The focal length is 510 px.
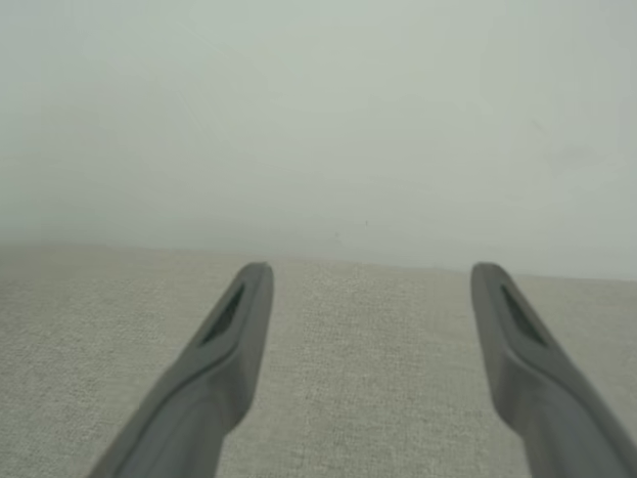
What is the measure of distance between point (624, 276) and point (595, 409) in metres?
0.585

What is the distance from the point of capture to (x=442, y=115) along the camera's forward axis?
525 mm

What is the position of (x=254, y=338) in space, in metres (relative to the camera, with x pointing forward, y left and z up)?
(0.091, 0.012, -0.018)

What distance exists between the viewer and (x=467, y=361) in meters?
0.315

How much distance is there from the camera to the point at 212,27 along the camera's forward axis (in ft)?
1.765

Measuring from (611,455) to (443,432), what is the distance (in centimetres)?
22.1

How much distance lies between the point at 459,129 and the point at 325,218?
188 mm

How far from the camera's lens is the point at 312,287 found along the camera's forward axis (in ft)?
1.351

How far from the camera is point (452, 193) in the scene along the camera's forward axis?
0.560m

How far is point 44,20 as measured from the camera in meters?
0.575

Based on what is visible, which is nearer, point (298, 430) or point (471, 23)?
point (298, 430)

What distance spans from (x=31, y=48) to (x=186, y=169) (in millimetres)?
215

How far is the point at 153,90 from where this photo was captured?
58.2 cm

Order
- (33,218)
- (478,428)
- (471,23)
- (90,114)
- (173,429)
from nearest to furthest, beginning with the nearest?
(173,429)
(478,428)
(471,23)
(90,114)
(33,218)

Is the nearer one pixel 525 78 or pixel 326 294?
pixel 326 294

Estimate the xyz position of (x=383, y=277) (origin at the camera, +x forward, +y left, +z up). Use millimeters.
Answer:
(430, -57, -34)

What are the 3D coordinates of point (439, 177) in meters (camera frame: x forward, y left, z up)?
(0.555, -0.136, 0.070)

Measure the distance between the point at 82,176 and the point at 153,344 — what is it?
0.388 m

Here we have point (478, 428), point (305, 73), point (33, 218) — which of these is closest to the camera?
point (478, 428)

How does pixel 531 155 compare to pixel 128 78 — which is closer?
pixel 531 155

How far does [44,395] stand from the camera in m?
0.307

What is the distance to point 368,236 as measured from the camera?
23.85 inches

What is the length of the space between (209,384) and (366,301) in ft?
1.032
